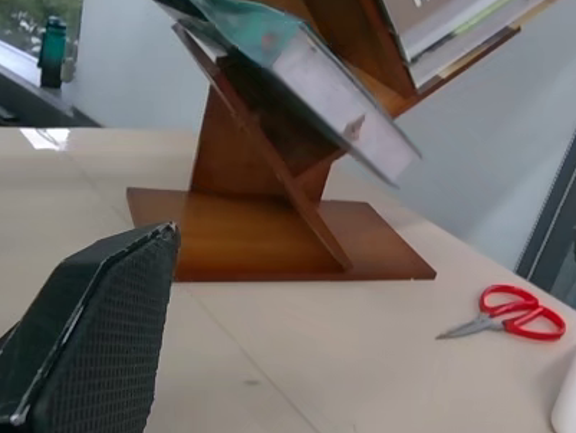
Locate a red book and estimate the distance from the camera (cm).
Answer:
not in frame
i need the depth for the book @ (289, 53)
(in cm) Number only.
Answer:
35.5
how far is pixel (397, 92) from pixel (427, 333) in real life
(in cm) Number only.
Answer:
21.5
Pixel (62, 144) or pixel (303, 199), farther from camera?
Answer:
pixel (62, 144)
